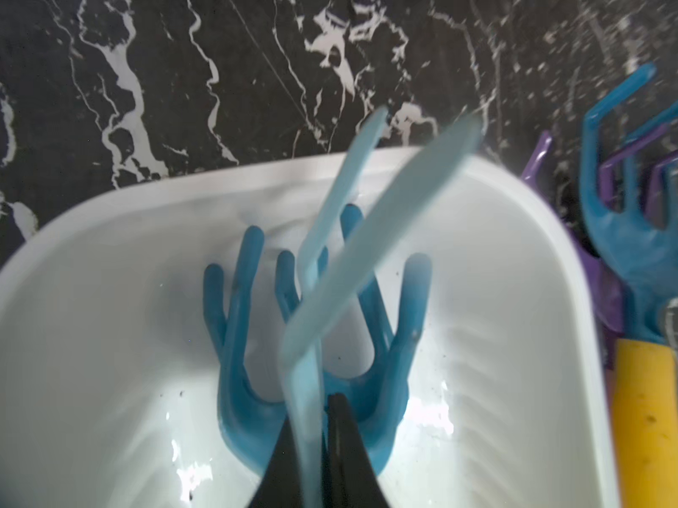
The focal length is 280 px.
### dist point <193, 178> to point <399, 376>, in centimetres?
12.5 cm

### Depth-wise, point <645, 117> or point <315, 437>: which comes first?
Point <315, 437>

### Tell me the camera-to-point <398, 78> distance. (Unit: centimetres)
13.9 cm

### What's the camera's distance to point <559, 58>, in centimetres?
15.3 cm

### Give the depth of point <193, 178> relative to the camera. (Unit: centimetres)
12.5 cm

